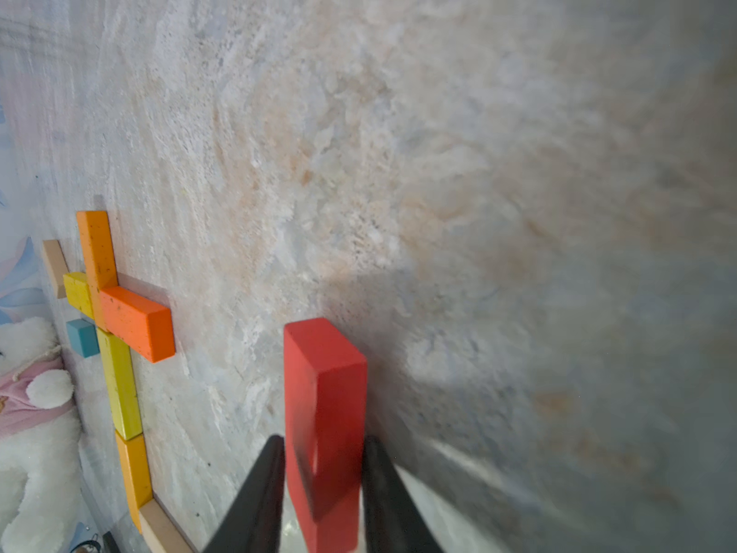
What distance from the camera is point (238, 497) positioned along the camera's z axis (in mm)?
65

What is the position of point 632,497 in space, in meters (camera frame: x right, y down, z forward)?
(0.052, 0.041, 0.070)

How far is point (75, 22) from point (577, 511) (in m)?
0.337

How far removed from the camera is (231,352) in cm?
14.3

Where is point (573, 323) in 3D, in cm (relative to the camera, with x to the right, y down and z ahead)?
(4.1, 0.9, 7.0)

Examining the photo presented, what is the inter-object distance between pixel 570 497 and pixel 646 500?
0.041ft

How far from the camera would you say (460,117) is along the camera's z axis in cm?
7.4

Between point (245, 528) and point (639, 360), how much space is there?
81 millimetres

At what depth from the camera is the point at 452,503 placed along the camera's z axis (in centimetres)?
9.1

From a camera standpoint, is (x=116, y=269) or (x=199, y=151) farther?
(x=116, y=269)

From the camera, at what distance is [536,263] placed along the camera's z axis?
0.071 meters

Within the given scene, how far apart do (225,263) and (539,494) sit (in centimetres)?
12.9

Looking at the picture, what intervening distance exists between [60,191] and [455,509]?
0.410 meters

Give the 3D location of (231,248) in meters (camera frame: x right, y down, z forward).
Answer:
(-0.061, -0.011, 0.130)

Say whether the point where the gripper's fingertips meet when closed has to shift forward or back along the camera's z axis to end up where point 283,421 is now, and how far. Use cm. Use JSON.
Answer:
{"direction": "forward", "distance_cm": 3.5}

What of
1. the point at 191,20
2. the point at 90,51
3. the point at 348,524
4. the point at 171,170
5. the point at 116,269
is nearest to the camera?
the point at 348,524

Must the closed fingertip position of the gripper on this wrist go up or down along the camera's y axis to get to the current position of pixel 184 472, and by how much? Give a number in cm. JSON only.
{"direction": "down", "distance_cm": 7.9}

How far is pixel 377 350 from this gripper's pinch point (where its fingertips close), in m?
0.033

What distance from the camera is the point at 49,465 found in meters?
0.370

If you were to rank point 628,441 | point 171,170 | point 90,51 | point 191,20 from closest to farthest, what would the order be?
point 628,441 → point 191,20 → point 171,170 → point 90,51

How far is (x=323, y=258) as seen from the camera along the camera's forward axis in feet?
0.336

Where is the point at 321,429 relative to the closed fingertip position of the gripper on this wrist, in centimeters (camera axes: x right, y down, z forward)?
(0.1, -1.4, -1.6)

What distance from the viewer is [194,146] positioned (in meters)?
0.132

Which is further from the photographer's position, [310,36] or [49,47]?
[49,47]

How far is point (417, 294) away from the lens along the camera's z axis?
0.285ft

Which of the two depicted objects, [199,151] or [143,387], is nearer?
[199,151]

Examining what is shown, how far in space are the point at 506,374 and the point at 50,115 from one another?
0.404 m
